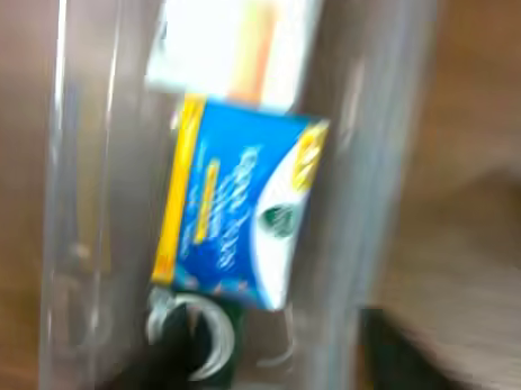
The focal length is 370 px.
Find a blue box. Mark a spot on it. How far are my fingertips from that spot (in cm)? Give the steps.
Where the fingertips would meet: pixel (288, 320), depth ~ 9.5 cm
Blue box: pixel (237, 205), depth ~ 20.7 cm
Ahead = object depth - fingertip depth = 20.7 - 9.5 = 11.2 cm
Right of the fingertips ~ -2.9 cm
Down from the fingertips ~ -2.4 cm
Total distance = sqrt(ahead**2 + right**2 + down**2) = sqrt(11.2**2 + (-2.9)**2 + (-2.4)**2) = 11.8 cm
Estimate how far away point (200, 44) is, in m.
0.18
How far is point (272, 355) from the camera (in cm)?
25.7
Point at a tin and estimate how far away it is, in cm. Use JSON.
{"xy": [204, 327], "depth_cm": 21.9}
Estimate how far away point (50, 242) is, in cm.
25.3
